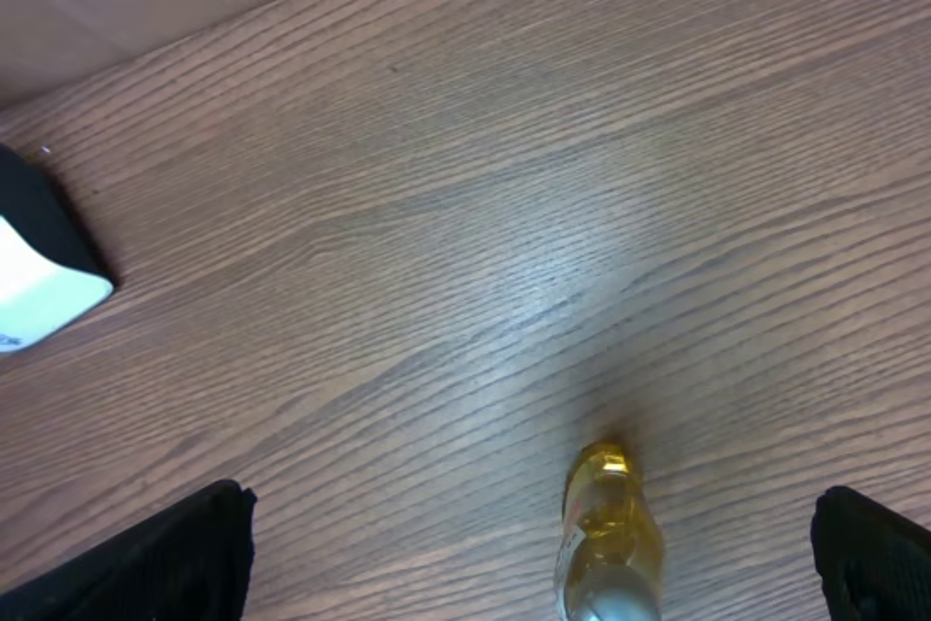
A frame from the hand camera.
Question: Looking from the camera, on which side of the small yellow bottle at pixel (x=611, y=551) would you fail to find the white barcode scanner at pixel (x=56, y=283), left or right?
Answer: Right.

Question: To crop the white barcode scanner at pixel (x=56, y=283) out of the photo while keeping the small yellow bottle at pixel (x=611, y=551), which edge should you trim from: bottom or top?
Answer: Top.

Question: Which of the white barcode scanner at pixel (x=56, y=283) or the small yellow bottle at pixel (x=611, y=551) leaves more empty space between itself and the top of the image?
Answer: The small yellow bottle.

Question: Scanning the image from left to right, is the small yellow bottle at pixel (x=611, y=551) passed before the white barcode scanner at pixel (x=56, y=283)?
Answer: No.

